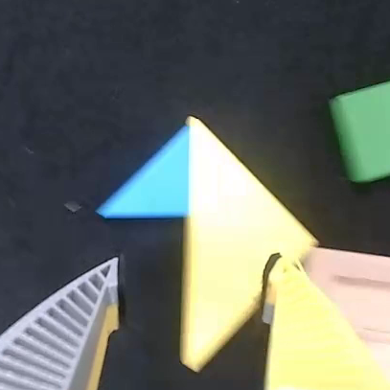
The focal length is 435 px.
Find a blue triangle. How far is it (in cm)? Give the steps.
Position in the image: (151, 183)
Edge pixels: (141, 167), (186, 214)
Span in pixels = √((186 - 141)² + (214 - 167)²) = 65 px
Actual span ≈ 2.5 cm
Distance from the camera = focal length × actual span / span in pixels = 435 × 2.5 / 65 = 16.7 cm
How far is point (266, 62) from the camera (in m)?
0.171
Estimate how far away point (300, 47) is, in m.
0.173
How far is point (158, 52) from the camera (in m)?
0.168
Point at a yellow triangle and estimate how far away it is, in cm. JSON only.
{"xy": [233, 230], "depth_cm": 16.6}
